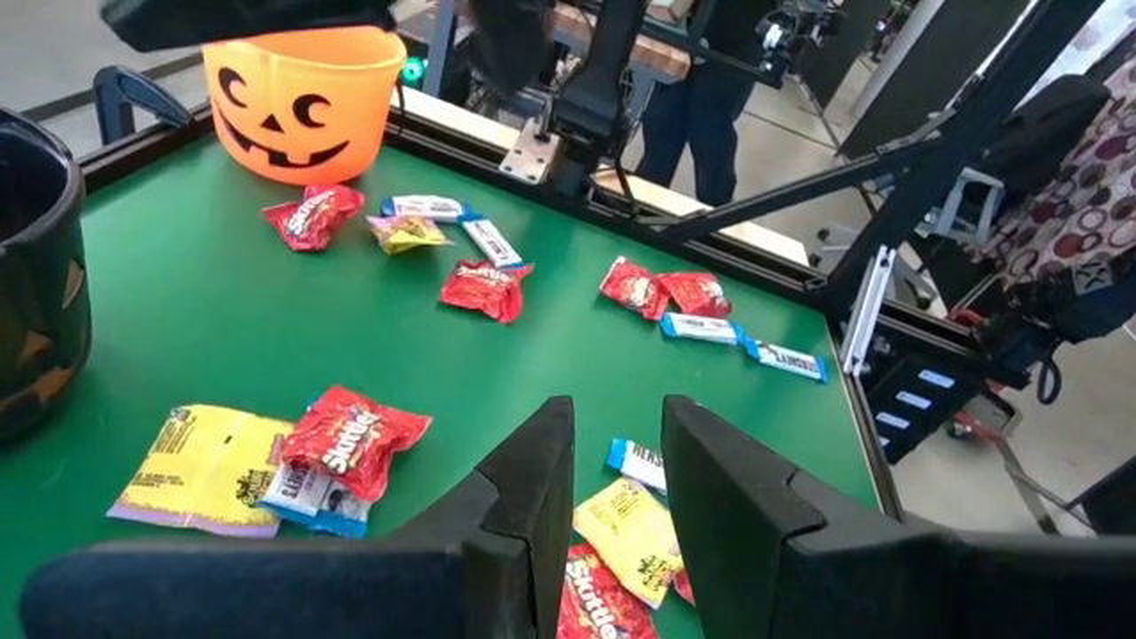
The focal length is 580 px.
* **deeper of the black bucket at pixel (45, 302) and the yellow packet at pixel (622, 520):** yellow packet
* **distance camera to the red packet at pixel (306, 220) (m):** 0.501
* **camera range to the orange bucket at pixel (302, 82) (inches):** 18.8
